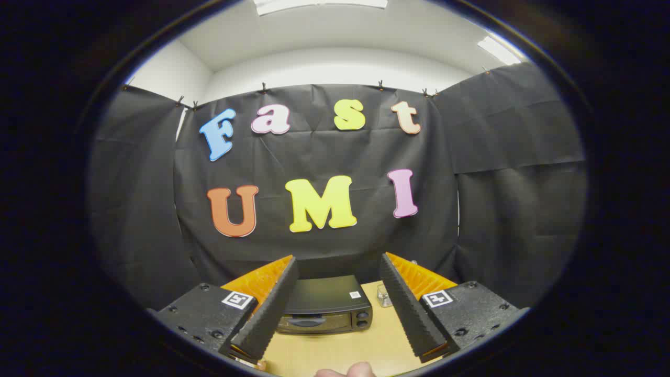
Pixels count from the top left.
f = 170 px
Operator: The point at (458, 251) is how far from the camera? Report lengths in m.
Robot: 0.892
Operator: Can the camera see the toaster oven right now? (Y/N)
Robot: Y.
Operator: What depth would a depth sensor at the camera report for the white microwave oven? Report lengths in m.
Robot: No white microwave oven visible.
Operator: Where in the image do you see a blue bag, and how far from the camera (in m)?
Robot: No blue bag in this image.
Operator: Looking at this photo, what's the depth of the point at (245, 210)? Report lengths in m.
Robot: 0.772
